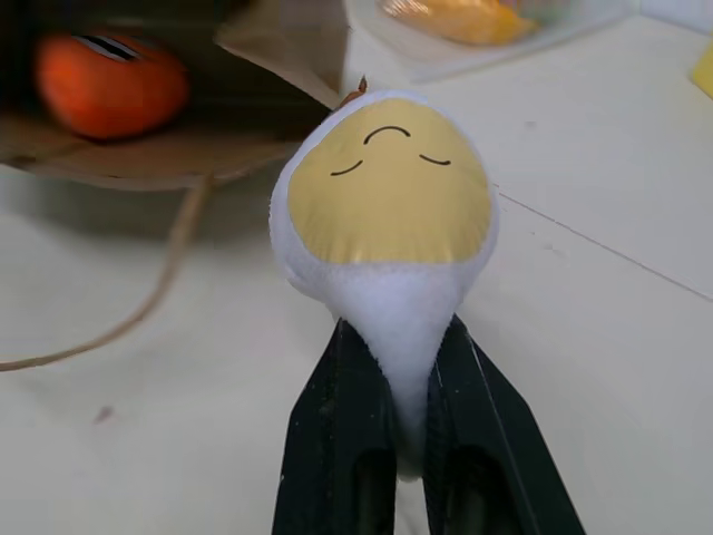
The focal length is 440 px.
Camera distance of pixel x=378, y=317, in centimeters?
Close to 7.0 centimeters.
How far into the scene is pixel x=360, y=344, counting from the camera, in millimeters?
Roughly 71 millimeters from the viewpoint.
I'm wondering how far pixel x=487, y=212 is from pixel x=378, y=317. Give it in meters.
I get 0.038 meters.
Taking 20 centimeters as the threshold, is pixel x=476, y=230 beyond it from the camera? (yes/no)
no
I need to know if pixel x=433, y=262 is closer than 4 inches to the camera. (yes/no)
yes
